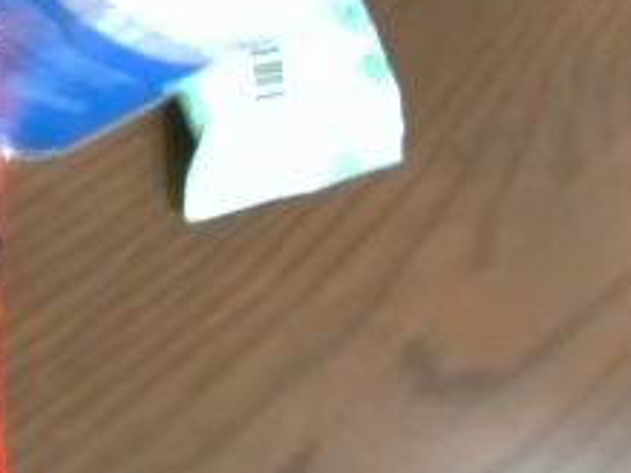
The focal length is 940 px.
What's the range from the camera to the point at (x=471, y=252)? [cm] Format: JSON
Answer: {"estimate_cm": 32.8}
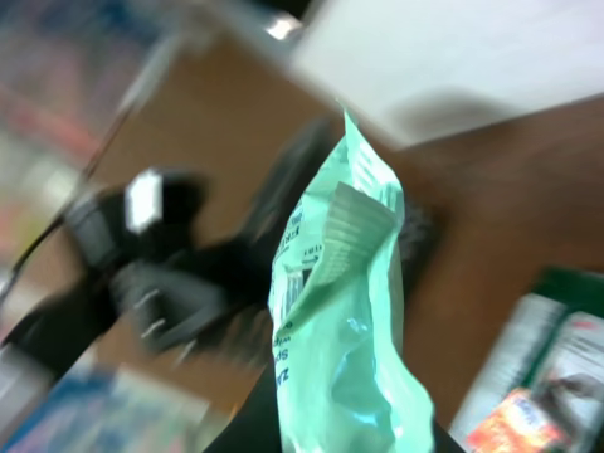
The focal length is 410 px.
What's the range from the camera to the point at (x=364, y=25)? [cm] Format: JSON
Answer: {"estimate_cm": 67.8}
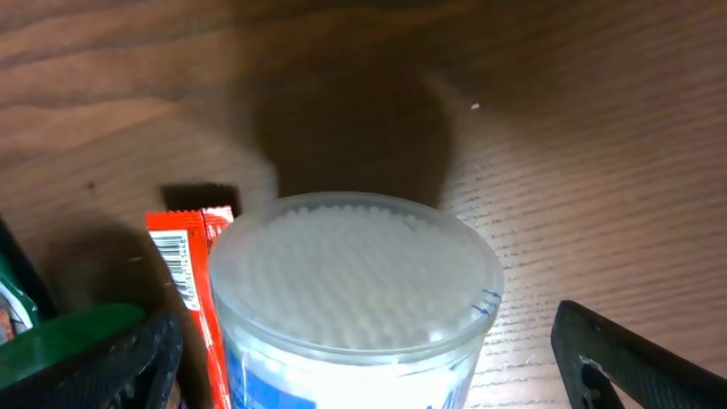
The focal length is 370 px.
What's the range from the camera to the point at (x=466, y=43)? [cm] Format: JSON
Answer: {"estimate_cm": 12.0}
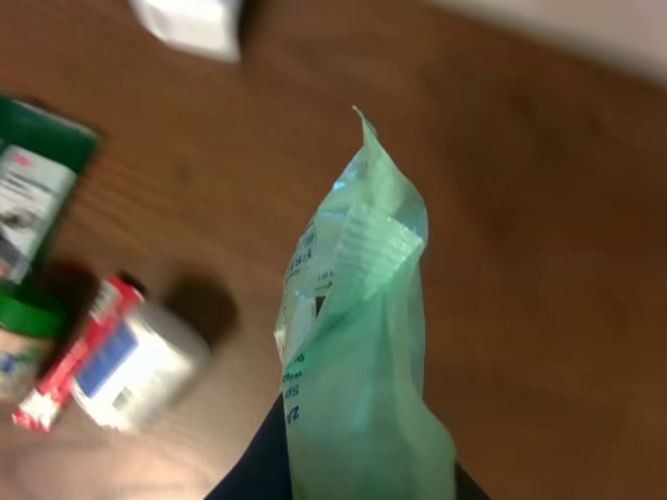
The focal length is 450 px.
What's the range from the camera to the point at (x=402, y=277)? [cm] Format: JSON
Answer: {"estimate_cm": 7.8}
